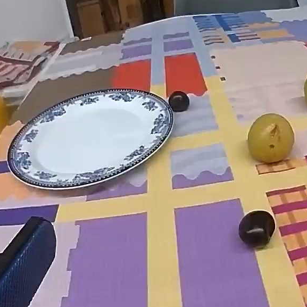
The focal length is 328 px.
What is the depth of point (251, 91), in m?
0.464
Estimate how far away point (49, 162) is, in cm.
36.9
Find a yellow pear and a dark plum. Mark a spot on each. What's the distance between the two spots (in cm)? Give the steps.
Yellow pear: pixel (271, 138), depth ≈ 30.6 cm
Dark plum: pixel (257, 228), depth ≈ 23.6 cm
Offset in the image plane ≈ 7.2 cm
Depth offset = 30.6 − 23.6 = 7.0 cm
Straight-line distance = √(offset in the image plane² + depth offset²) = √(7.2² + 7.0²) = 10.0 cm
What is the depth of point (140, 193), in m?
0.315
